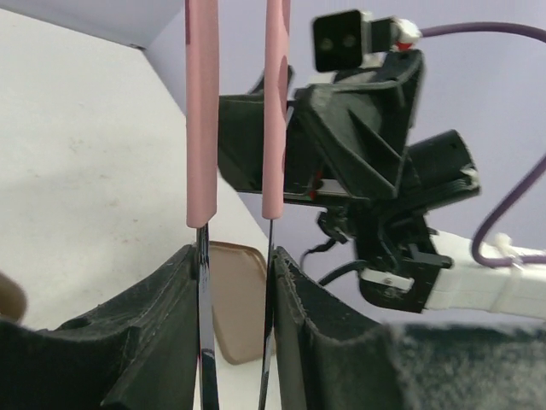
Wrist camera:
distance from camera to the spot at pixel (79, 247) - 0.389 metres
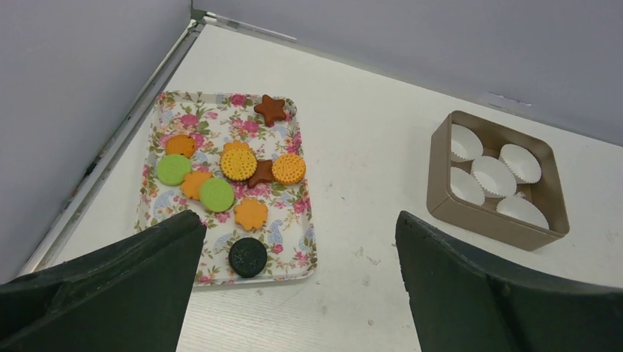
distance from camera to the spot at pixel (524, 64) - 0.614 metres
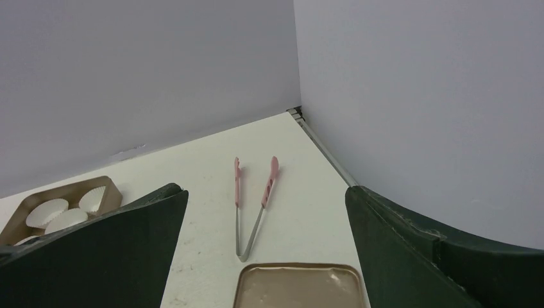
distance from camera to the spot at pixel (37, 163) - 0.711 metres
